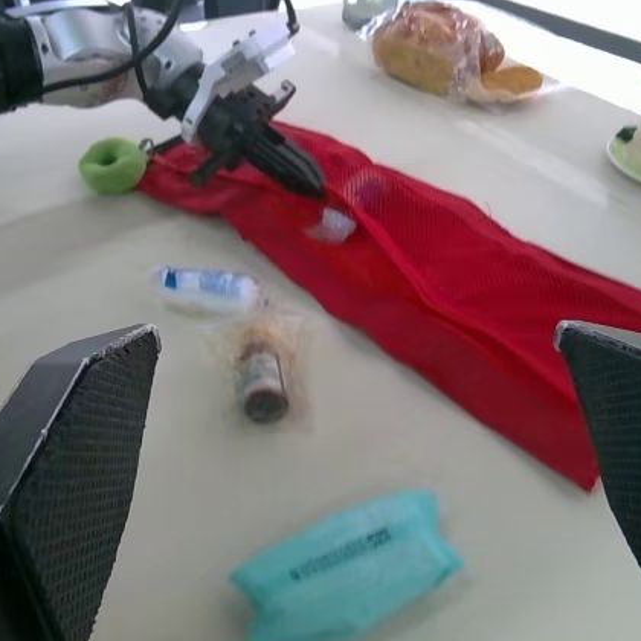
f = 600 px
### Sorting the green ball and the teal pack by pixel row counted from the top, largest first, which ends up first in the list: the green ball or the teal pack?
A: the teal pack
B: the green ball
A

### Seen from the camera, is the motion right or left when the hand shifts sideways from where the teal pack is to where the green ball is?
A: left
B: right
A

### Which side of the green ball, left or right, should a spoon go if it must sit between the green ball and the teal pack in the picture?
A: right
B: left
A

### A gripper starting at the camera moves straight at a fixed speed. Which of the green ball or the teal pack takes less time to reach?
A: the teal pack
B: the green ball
A

